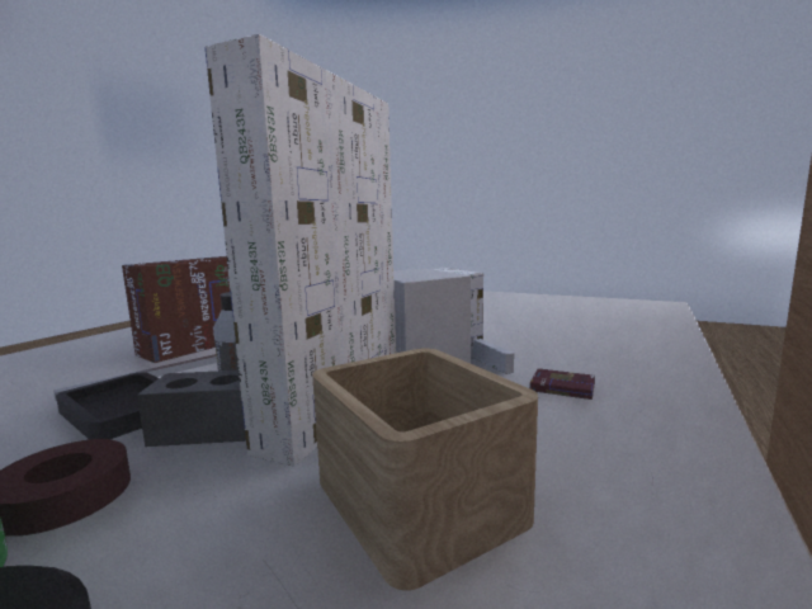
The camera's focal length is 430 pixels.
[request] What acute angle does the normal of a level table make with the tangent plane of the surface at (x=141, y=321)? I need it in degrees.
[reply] 0
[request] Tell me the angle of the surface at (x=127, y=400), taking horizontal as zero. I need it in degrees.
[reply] 0
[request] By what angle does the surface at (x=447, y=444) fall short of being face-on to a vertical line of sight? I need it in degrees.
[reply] 90
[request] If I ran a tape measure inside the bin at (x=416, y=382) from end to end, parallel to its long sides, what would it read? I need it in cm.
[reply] 9
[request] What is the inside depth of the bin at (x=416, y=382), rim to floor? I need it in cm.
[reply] 6
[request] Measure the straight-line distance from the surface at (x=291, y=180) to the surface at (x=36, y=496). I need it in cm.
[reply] 22
